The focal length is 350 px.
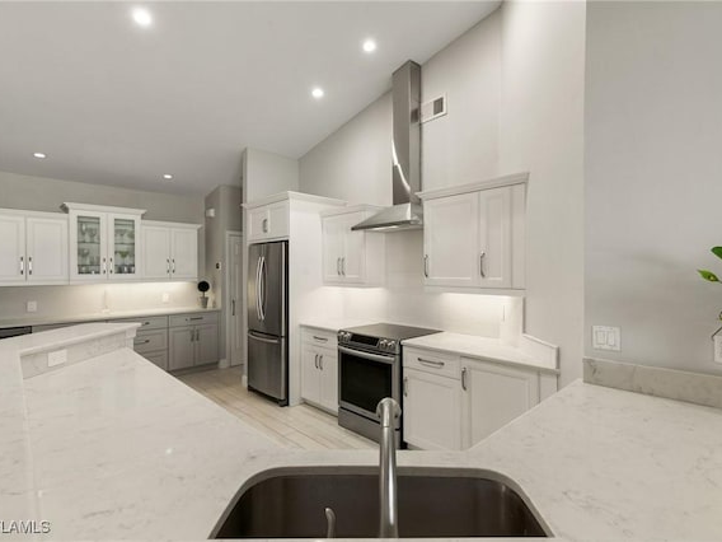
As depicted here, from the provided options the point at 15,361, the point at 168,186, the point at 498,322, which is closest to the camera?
the point at 15,361

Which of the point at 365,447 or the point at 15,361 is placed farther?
the point at 365,447

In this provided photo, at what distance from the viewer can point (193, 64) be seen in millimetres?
3161

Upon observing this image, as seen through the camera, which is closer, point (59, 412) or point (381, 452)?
point (381, 452)

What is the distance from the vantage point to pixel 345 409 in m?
3.38

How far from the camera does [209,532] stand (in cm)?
67

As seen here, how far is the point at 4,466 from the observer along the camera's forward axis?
2.65 feet

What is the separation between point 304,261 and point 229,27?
2250 millimetres

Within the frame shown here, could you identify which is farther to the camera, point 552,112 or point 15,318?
point 15,318

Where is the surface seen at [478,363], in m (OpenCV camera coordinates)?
(0.84, 0.66, 2.48)

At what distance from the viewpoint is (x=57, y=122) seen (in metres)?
3.59

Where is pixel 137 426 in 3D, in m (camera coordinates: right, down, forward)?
(-0.75, 0.52, 1.19)

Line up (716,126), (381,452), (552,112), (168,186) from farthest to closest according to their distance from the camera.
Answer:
(168,186) > (552,112) > (716,126) > (381,452)

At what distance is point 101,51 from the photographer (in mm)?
2898

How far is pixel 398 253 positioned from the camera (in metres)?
3.79

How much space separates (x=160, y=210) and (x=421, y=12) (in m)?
4.72

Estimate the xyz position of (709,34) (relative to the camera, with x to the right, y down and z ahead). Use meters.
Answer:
(1.34, -0.90, 1.32)

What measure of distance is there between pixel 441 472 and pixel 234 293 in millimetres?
5185

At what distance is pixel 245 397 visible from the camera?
4255 mm

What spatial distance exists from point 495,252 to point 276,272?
236 centimetres

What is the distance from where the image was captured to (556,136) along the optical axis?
2.12 metres

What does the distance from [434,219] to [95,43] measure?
3052 mm

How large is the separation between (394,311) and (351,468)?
9.80 feet
